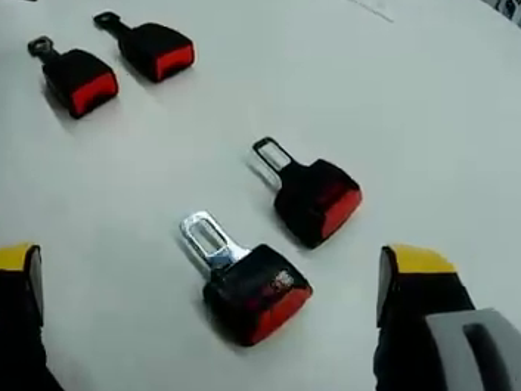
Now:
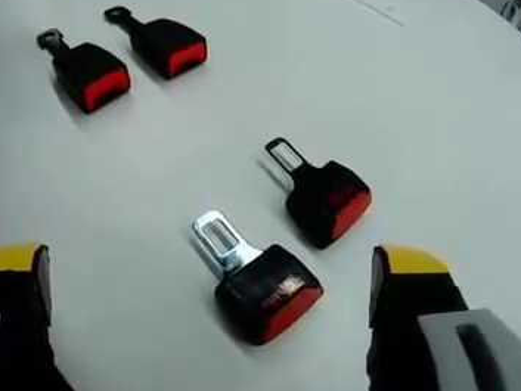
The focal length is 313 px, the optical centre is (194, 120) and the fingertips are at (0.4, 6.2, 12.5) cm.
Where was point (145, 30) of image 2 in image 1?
[133, 34]
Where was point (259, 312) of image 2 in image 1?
[247, 312]
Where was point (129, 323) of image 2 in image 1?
[119, 324]
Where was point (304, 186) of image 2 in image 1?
[292, 185]
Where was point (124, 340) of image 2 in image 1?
[115, 341]
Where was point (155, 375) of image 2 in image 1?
[146, 377]
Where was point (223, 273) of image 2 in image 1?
[210, 273]
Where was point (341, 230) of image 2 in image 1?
[331, 229]
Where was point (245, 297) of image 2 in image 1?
[233, 298]
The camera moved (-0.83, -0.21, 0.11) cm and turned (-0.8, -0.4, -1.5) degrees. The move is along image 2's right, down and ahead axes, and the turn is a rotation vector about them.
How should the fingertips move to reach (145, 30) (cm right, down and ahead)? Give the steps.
Same point in image 1: (133, 34)
Lens distortion: small
Without the rotation = (133, 34) rotated by (0.8, 0.4, 1.5) degrees = (137, 28)
Parallax in x = 137 - 145 = -8 px, too small to triangulate
Depth by eye: about 31.2 cm
Right of the camera: about -5.1 cm
Down from the camera: about -9.4 cm
Offset = (right, down, depth) - fingertips = (-5.1, -9.4, 31.2) - (0.4, 6.2, 12.5) = (-5.5, -15.6, 18.7) cm
Is that point where the fingertips would close? no
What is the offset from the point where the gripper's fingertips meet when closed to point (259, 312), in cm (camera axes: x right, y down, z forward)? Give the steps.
Same point in image 1: (247, 312)
Lens distortion: too large to triangulate
Depth by eye: about 14.4 cm
Right of the camera: about 3.5 cm
Down from the camera: about 10.4 cm
Offset = (right, down, depth) - fingertips = (3.5, 10.4, 14.4) - (0.4, 6.2, 12.5) = (3.1, 4.2, 1.9) cm
Is that point where the fingertips would close? no
